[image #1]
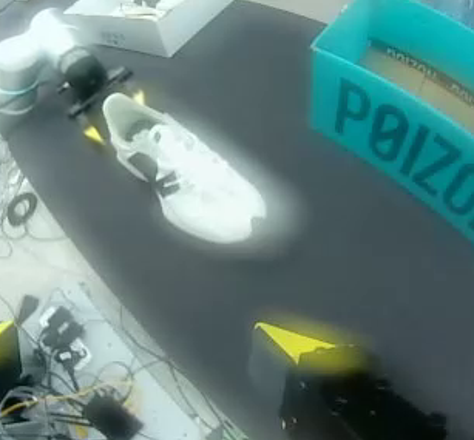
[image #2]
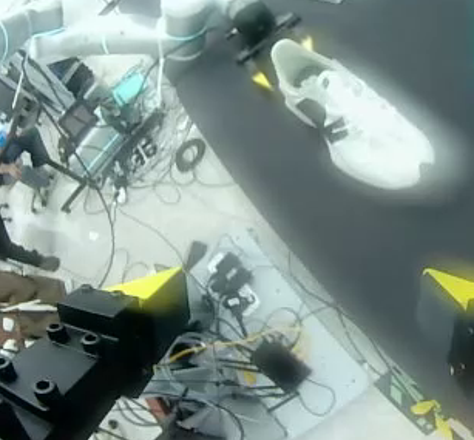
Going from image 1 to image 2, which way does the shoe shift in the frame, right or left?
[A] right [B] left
A
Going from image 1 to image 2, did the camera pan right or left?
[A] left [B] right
A
